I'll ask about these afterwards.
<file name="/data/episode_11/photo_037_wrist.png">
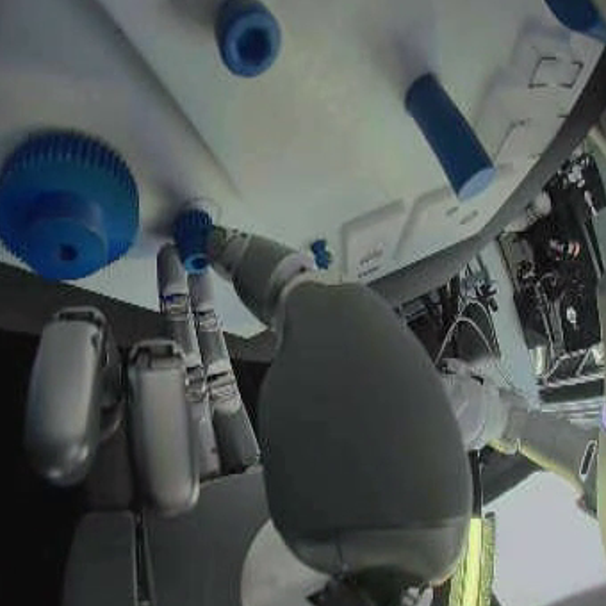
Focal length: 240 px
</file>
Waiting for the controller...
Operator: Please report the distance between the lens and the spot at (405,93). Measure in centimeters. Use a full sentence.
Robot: The spot at (405,93) is at a depth of 8.1 cm.
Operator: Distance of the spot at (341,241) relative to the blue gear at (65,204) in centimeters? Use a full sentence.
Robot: The real-world distance between the blue gear at (65,204) and the spot at (341,241) is approximately 18.0 cm.
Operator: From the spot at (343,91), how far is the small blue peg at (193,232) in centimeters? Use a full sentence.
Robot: Measured in 3D, the distance from the spot at (343,91) to the small blue peg at (193,232) is 8.0 cm.
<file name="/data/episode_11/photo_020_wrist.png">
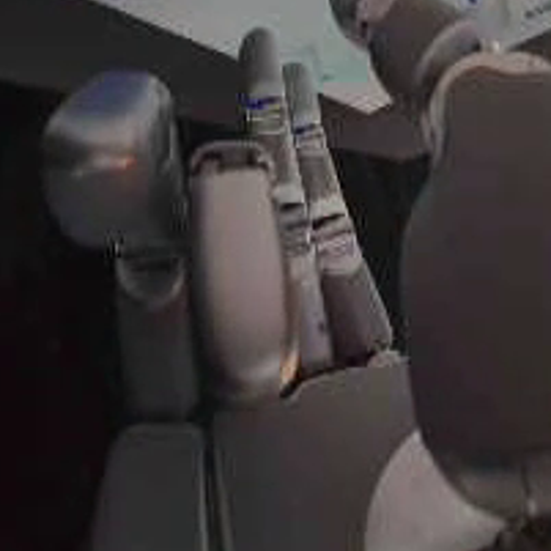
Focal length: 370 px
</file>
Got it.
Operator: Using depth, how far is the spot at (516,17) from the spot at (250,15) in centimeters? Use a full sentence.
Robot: From the spot at (516,17) to the spot at (250,15) it is 19.0 cm.
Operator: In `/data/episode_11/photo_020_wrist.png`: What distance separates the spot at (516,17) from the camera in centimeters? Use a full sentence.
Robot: In camera coordinates, the spot at (516,17) has a depth of 19.2 cm.
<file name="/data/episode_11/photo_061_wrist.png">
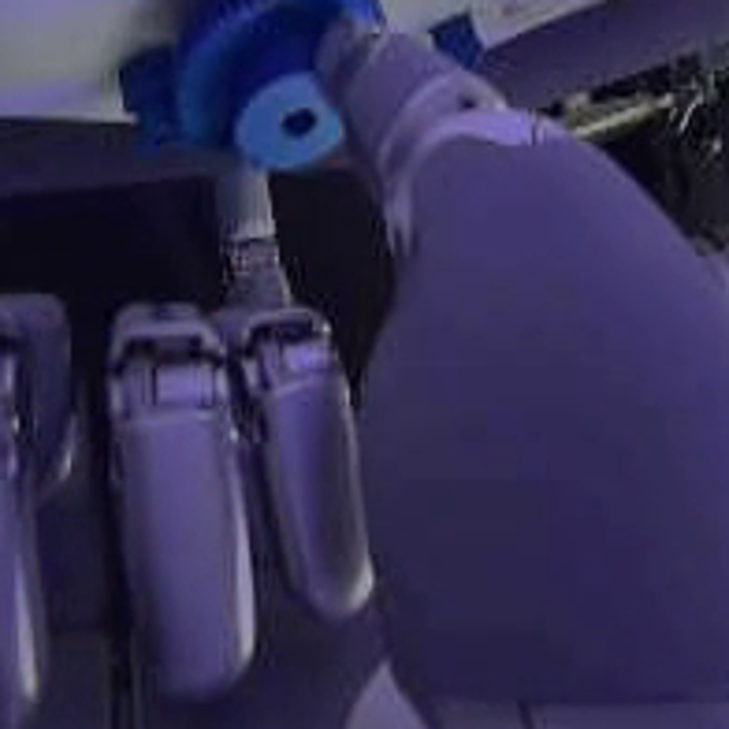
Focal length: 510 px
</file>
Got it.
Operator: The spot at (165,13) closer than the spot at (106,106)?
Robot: yes
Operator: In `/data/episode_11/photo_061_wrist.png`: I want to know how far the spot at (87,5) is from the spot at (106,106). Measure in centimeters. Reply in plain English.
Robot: Straight-line distance, the spot at (87,5) to the spot at (106,106): 5.6 cm.
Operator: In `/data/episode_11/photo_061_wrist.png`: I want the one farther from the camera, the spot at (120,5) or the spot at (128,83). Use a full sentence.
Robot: Comparing the spot at (120,5) with the spot at (128,83), the object at greater depth is the spot at (128,83).
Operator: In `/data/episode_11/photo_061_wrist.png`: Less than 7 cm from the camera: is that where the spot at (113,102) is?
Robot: no
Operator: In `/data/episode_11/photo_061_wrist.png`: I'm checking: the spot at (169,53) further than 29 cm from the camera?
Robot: no
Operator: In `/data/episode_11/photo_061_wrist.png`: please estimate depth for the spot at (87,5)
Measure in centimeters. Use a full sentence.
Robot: Measured from the camera, the spot at (87,5) is 9.3 cm away.
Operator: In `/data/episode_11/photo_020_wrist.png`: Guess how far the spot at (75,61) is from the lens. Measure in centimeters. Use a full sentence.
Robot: The distance between the lens and the spot at (75,61) is 19.6 cm.
